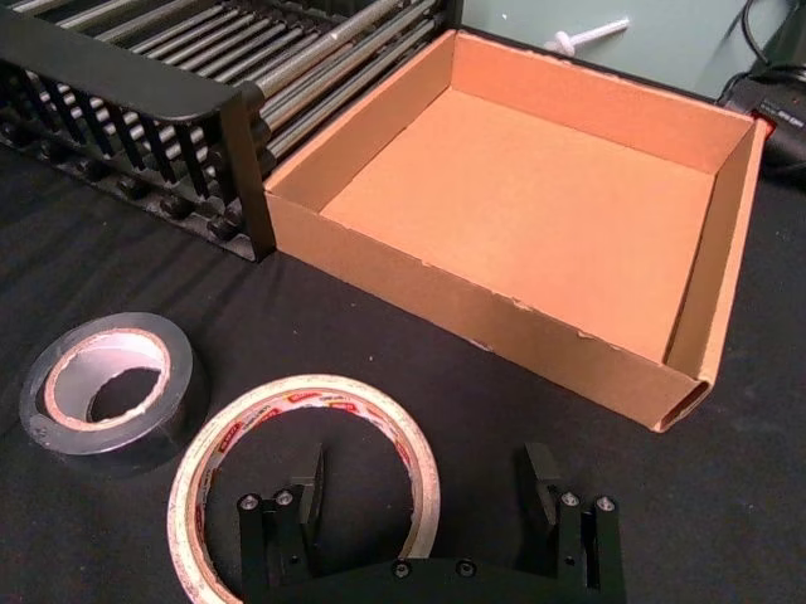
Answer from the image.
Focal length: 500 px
Of the two, the roll at (132, 441) and the brown box at (547, 206), which is closest to the camera? Reply in plain English.
The roll sits closer.
